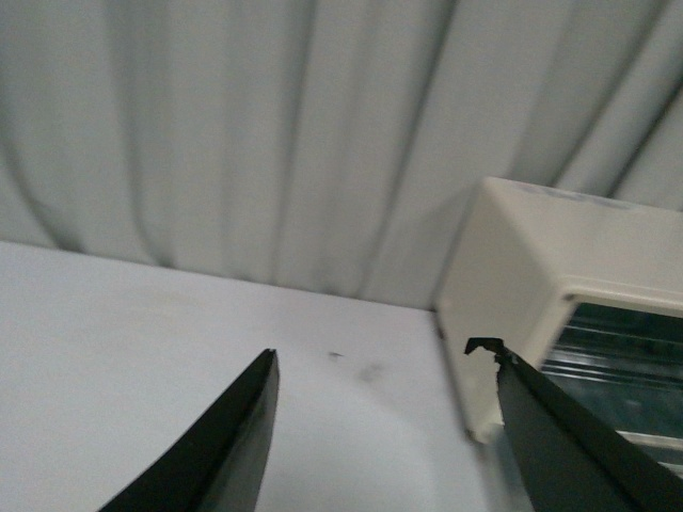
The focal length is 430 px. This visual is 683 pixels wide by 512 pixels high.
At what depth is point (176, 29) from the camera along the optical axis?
0.376m

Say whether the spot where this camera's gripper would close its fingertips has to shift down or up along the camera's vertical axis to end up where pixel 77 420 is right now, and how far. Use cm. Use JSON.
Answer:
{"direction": "down", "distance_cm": 11.0}

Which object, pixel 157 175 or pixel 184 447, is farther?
pixel 157 175

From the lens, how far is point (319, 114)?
414 mm

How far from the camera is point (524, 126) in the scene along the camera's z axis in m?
0.425

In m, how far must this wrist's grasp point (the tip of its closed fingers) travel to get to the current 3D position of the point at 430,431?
0.347

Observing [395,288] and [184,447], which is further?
[395,288]

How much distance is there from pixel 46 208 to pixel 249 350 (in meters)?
0.291

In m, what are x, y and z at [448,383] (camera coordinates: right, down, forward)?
(0.118, 0.133, 0.467)

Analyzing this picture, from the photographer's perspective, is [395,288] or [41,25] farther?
[395,288]

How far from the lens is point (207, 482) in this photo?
6.2 centimetres

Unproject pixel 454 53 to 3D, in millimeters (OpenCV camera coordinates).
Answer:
(100, -185, 376)

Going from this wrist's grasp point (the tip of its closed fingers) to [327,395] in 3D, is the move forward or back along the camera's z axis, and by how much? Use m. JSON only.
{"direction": "forward", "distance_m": 0.323}

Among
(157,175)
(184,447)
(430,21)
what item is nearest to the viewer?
(184,447)

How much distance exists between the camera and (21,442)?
0.327 meters

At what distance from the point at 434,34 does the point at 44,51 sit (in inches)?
14.02

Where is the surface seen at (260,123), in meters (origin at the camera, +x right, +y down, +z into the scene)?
(-0.079, -0.138, 0.422)

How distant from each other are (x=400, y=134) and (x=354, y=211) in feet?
0.320

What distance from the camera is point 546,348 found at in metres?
0.310

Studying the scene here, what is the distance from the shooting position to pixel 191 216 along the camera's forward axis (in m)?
0.485

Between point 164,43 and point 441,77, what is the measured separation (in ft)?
0.828

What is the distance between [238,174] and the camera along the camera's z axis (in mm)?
454

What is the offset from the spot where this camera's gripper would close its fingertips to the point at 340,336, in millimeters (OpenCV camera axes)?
(-9, 66, 398)

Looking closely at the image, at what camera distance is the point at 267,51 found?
0.386m

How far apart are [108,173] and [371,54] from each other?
0.304 metres

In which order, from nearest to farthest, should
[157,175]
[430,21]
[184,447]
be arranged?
[184,447] < [430,21] < [157,175]

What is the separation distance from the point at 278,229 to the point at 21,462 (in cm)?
30.6
